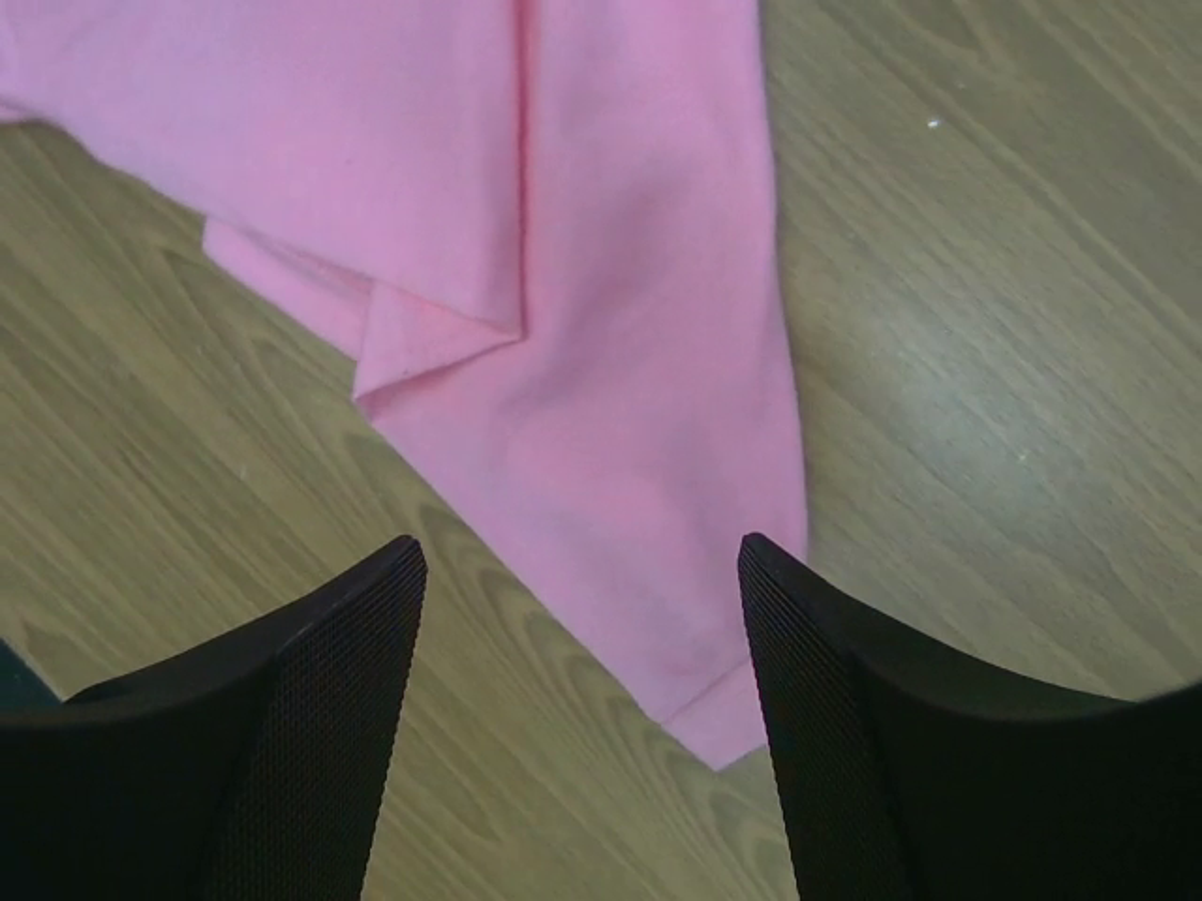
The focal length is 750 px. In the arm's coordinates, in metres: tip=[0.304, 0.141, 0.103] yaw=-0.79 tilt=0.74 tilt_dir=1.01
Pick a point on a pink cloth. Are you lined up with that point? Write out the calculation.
Pink cloth: at (508, 201)
Where the gripper would land if it went straight down: (644, 475)
Gap right in the image ≈ -0.034 m
Gap up in the image ≈ 0.080 m
Image right, in the arm's axes = (cos(yaw), sin(yaw)) = (cos(-0.79), sin(-0.79)) = (0.704, -0.710)
Image up, in the arm's axes = (-sin(yaw), cos(yaw)) = (0.710, 0.704)
Move = gap right * image right + gap up * image up = -0.034 * (0.704, -0.710) + 0.080 * (0.710, 0.704) = (0.033, 0.080) m
New position = tip + move = (0.304, 0.141) + (0.033, 0.080) = (0.337, 0.221) m
Length of the move = sqrt(0.033^2 + 0.080^2) = 0.087 m
Lined up (within 0.02 m)? 0.087 >= 0.02, so no
